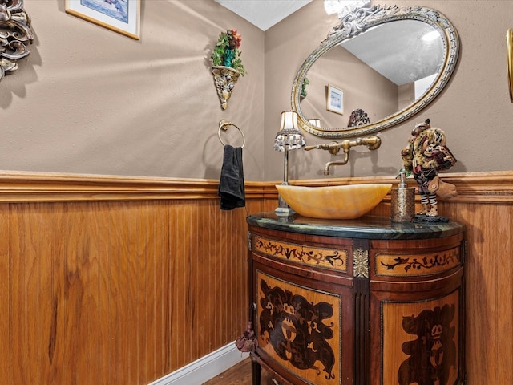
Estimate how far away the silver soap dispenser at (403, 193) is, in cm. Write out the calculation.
Edge pixels: (403, 170), (402, 223)
Actual size ≈ 20.6 cm
Apparent size = √((403 − 402)² + (223 − 170)²) = 53 px
Focal length ≈ 250 px
Distance = focal length × actual size ÷ apparent size = 250 × 20.6 ÷ 53 = 97.2 cm
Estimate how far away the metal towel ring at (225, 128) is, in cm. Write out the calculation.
Edge pixels: (223, 119), (223, 146)
Actual size ≈ 17.1 cm
Apparent size = 146 − 119 = 27 px
Distance = focal length × actual size ÷ apparent size = 250 × 17.1 ÷ 27 = 158.3 cm
